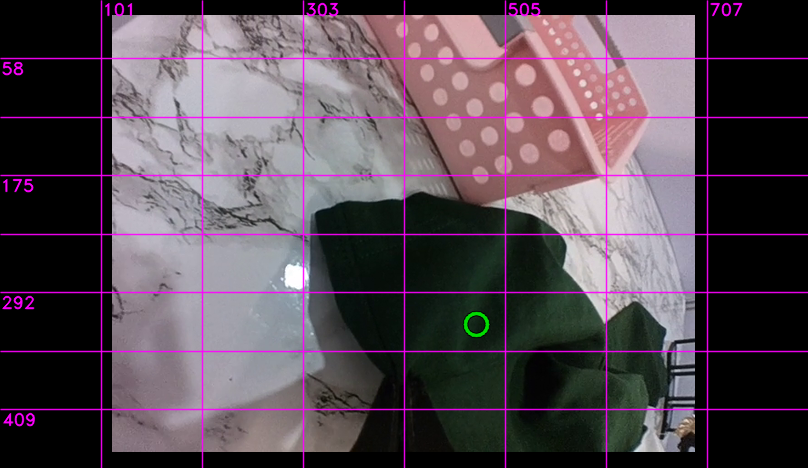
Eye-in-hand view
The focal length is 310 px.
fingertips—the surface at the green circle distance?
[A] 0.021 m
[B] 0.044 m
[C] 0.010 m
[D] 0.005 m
[B] 0.044 m
